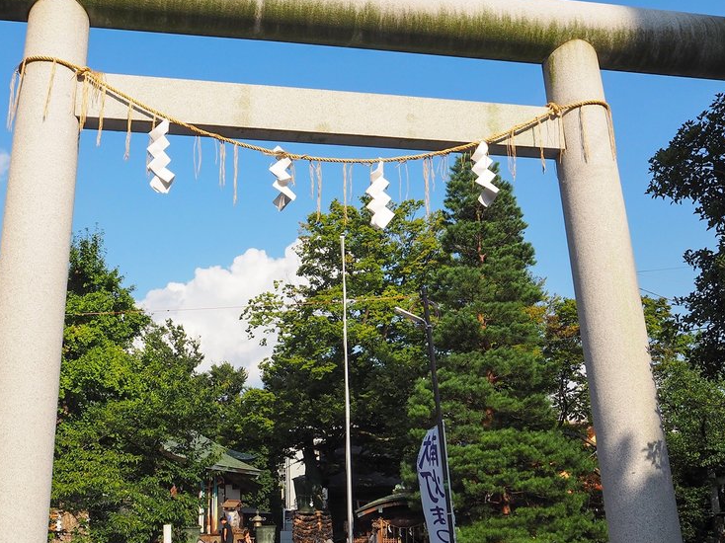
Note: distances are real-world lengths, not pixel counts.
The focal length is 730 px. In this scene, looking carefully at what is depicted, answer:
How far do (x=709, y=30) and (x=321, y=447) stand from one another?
30.2m

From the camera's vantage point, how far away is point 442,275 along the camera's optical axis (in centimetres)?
2603

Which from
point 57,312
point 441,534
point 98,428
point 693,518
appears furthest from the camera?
point 693,518

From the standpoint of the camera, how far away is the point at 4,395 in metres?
4.80

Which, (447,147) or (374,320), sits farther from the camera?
(374,320)

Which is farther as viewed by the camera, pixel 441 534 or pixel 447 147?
pixel 441 534

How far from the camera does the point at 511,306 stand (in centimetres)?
2537

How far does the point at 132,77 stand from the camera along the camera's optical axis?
582 centimetres

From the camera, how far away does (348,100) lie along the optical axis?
6.14 metres

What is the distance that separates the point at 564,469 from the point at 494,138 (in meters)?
20.0

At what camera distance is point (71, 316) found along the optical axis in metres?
20.3

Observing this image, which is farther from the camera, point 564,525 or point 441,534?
point 564,525

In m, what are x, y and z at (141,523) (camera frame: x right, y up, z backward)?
(-4.77, -5.46, -15.56)

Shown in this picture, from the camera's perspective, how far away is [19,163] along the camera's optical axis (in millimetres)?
5350

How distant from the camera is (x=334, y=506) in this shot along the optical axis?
36.5m

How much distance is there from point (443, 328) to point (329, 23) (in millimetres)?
19434

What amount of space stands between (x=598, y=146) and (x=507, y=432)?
1842 cm

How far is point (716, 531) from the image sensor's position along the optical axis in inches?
910

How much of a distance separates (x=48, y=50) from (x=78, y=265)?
705 inches

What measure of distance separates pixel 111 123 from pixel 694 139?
5.14m

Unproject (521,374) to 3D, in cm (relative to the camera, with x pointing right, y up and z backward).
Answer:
(518, -339, -2449)

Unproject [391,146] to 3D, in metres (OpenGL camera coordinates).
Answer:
(0.25, 1.07, -6.33)

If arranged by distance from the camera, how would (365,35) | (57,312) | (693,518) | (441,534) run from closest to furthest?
(57,312) < (365,35) < (441,534) < (693,518)
